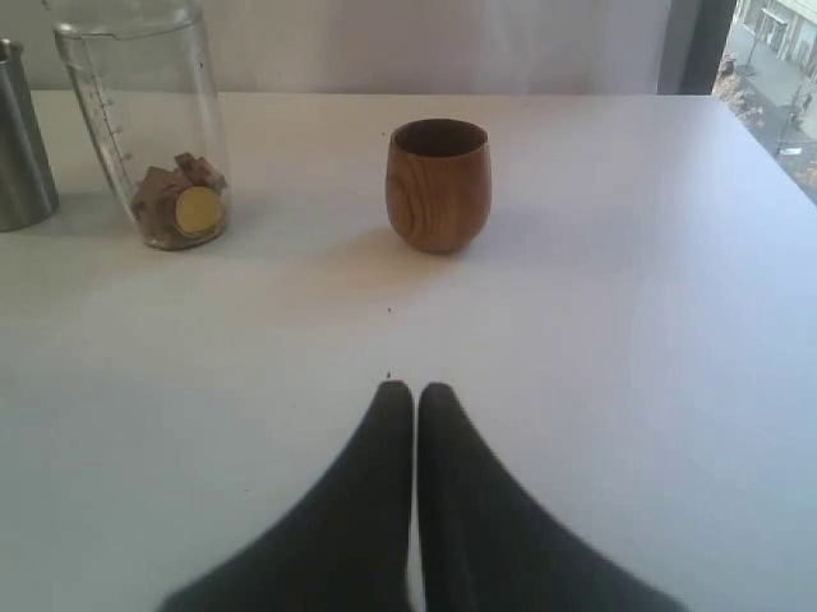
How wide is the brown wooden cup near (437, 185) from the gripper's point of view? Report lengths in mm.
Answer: 73 millimetres
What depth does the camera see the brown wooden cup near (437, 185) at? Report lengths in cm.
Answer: 40.8 centimetres
